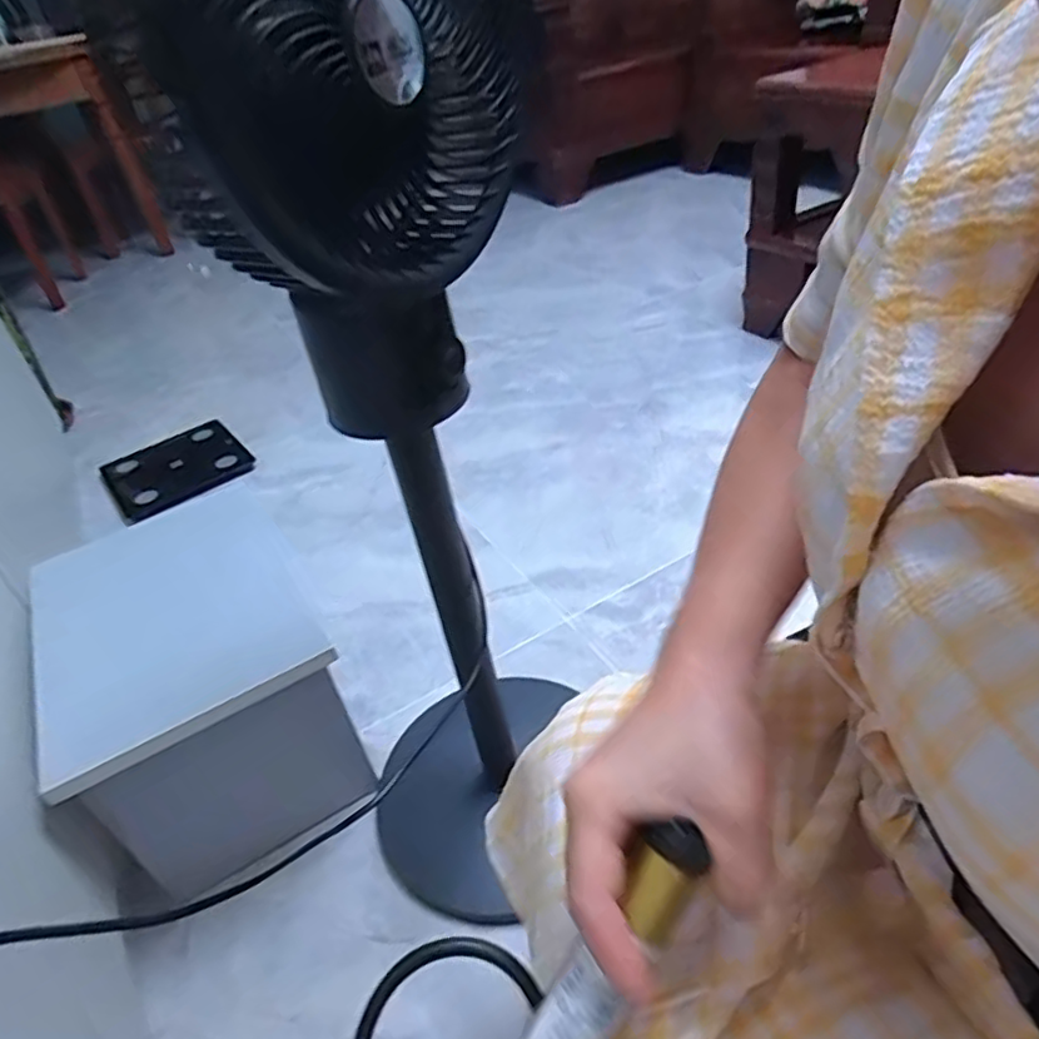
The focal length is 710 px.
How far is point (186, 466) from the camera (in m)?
1.423
